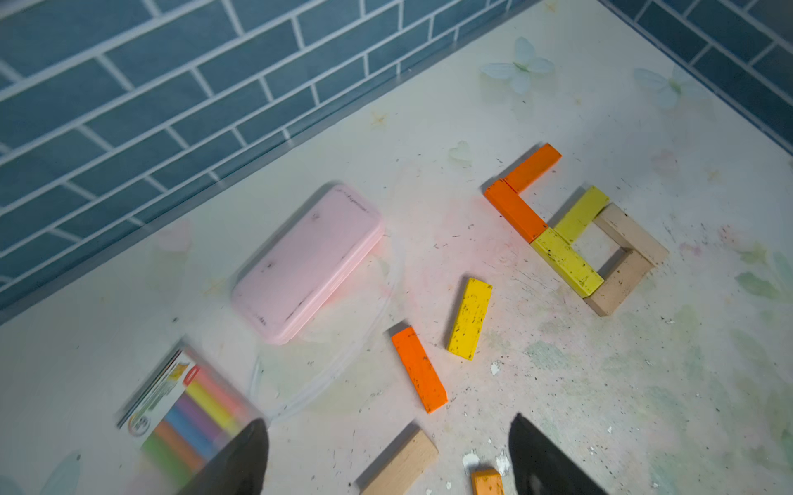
the orange bar at pixel (546,157) horizontal offset from tool tip (cm)	22.2 right
closer_to_gripper the yellow bar at pixel (593,201) or the yellow block at pixel (464,341)	yellow block
the orange block at pixel (414,358) side relative to gripper (left/right)	right
wrist cam up-down from the tool axis to the orange bar at pixel (546,157) (cm)	3.7 up
the orange bar at pixel (546,157) axial distance ahead of gripper (cm)	34.6
